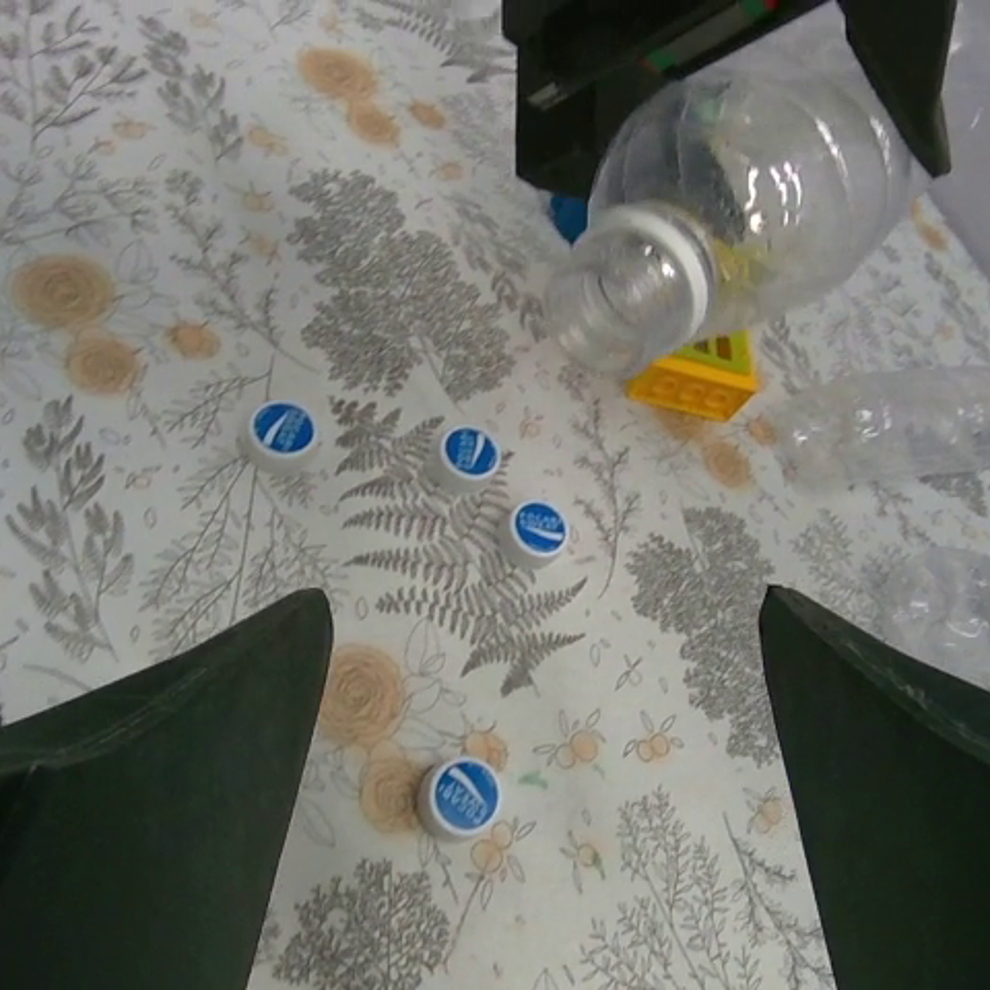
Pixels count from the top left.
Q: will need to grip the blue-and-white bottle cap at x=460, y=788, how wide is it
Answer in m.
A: Approximately 0.031 m.
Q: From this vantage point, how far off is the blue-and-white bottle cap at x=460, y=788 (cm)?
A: Approximately 30.1 cm.
